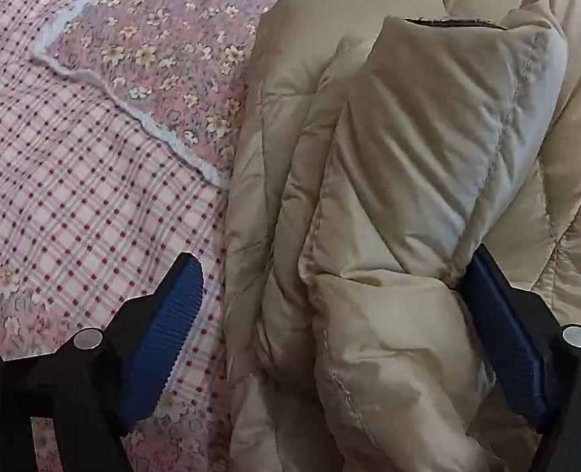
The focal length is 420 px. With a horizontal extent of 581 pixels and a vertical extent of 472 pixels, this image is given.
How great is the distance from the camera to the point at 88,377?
67 mm

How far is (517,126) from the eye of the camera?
0.271ft

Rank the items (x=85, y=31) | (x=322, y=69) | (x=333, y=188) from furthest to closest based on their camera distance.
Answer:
(x=85, y=31) → (x=322, y=69) → (x=333, y=188)

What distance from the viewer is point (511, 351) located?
2.97 inches

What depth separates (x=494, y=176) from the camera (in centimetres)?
8.8

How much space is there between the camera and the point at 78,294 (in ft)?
0.407

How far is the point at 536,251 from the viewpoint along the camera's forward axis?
10.1 centimetres

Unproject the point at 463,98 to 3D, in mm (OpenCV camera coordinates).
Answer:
(39, -30, 82)

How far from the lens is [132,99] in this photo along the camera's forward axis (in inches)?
6.20

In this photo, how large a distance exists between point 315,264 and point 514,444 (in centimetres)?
6.6

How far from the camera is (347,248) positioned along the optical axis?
0.094m

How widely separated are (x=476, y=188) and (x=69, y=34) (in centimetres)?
19.0

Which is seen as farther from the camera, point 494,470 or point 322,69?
point 322,69

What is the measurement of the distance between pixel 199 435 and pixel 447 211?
0.328ft

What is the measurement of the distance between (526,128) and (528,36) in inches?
0.88

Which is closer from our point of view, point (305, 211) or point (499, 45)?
point (499, 45)

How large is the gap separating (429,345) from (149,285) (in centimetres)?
9.1

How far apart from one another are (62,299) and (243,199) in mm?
72

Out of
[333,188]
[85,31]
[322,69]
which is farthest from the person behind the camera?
[85,31]

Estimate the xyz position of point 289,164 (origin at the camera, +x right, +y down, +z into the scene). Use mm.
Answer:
(0, -23, 131)

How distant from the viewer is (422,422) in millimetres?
77

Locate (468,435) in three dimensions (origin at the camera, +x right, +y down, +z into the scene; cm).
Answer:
(3.9, 4.9, 8.1)

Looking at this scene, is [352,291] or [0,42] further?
[0,42]
